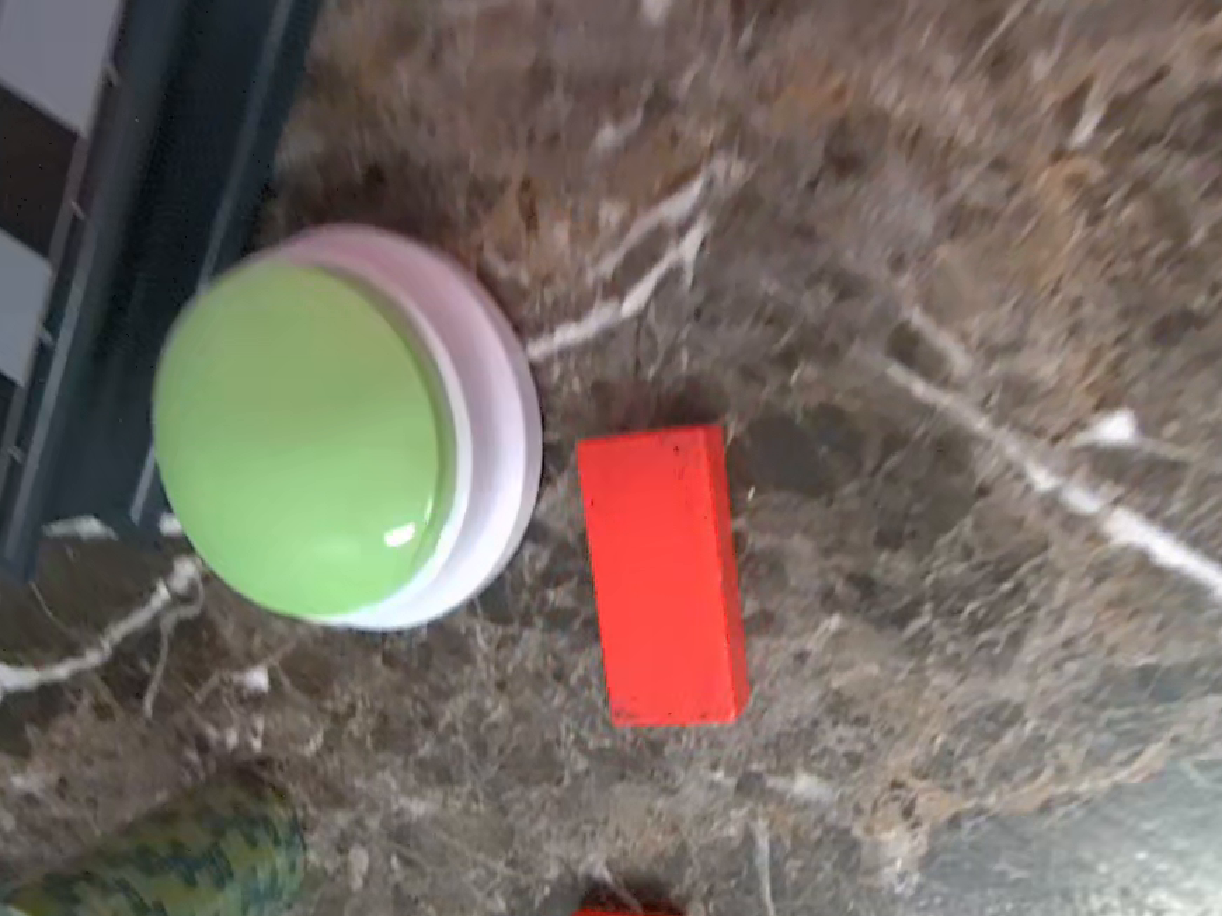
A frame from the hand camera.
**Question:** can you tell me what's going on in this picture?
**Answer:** a round thing with a green domed top and a pale base sits on a brown marbled surface, next to a red rectangular block. there's a dark-framed item with black and white areas at the upper left, and a green camo-patterned item at the lower left. a bit of something red also pokes in at the bottom edge.

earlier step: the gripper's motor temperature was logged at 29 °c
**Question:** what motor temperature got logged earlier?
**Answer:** 29 °c

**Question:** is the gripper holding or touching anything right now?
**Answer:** no gripper fingers are clearly in view, and nothing can be seen being held.

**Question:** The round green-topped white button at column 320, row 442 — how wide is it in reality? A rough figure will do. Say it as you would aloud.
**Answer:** Eight centimetres.

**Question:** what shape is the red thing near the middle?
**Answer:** it's a rectangular block.

